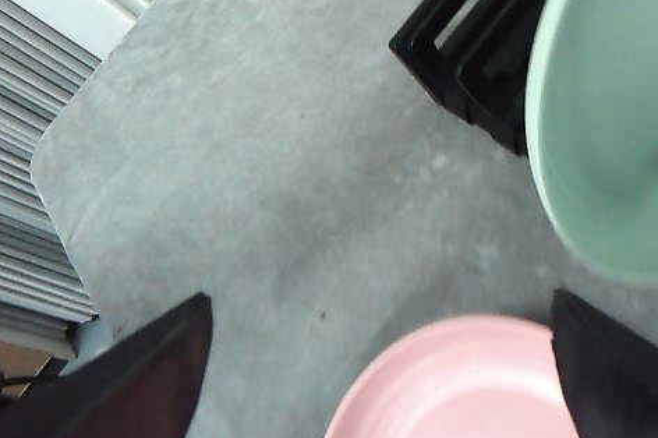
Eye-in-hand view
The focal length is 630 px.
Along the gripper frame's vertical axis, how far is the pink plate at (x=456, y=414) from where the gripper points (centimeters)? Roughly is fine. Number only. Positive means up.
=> -19
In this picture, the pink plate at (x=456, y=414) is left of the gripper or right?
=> right
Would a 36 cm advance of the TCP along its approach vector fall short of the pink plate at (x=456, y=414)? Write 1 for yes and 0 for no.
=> 0
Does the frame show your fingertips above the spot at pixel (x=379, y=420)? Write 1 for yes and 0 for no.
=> 1
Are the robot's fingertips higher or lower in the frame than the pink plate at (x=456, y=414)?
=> higher
